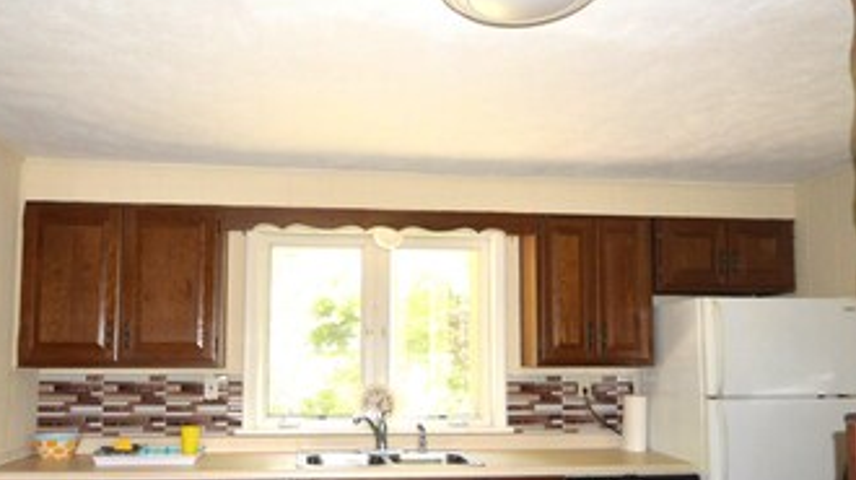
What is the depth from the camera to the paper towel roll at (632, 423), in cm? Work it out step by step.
Edge pixels: (634, 393), (634, 452)
Physical size parallel to the image plane ≈ 31.3 cm
Size in the image = 452 - 393 = 59 px
Focal length ≈ 750 px
Distance from the camera = focal length * physical size / size in the image = 750 * 31.3 / 59 = 397.9 cm
